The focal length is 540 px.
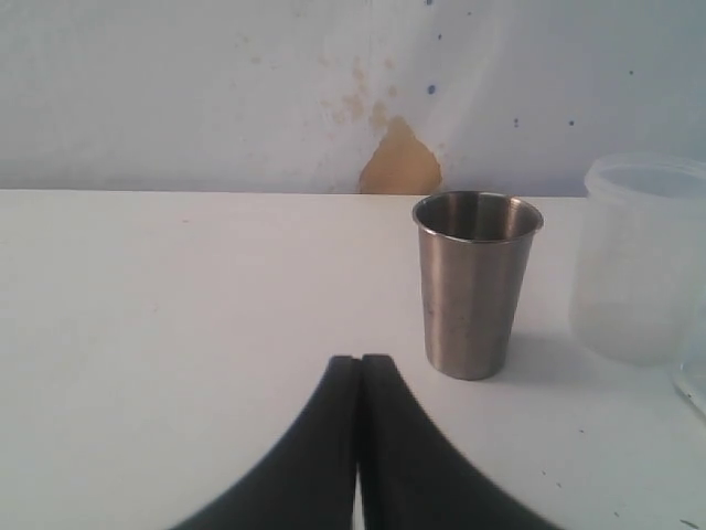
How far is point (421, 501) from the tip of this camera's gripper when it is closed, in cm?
5.5

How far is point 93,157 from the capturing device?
74.4cm

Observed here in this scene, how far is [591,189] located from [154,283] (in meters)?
0.40

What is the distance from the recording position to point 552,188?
0.75 meters

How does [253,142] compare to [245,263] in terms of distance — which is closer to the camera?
[245,263]

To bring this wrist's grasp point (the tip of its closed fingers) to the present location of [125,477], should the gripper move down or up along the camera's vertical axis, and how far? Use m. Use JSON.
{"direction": "down", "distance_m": 0.109}

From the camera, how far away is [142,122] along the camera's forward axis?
71.8cm

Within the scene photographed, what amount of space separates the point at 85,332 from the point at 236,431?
181 millimetres

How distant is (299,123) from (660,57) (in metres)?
0.45

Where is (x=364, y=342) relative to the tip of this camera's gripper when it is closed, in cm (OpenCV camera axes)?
(0.9, 5.2, 32.5)

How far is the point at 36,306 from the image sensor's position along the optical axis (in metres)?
0.49

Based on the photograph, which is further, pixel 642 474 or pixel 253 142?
pixel 253 142

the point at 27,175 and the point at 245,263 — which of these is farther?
the point at 27,175

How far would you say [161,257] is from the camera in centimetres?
57.4

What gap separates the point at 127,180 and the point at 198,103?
157 mm

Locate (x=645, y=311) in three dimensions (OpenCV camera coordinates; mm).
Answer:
(210, 51, 391)

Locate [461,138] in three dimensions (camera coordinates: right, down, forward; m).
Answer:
(0.146, -0.135, 0.716)

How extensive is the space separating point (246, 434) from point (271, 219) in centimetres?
34.9

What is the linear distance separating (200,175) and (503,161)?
413 mm

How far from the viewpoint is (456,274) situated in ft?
1.15

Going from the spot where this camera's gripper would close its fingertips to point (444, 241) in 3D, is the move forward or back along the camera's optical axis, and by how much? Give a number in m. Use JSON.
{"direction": "forward", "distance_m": 0.222}

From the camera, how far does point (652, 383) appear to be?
402 millimetres

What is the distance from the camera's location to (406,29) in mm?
656

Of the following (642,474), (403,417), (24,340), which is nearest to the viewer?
(403,417)

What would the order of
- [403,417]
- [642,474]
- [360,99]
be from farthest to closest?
[360,99] > [642,474] > [403,417]

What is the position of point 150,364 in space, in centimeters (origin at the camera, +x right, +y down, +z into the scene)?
(-15.4, 9.5, 41.9)

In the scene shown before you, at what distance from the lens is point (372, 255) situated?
584mm
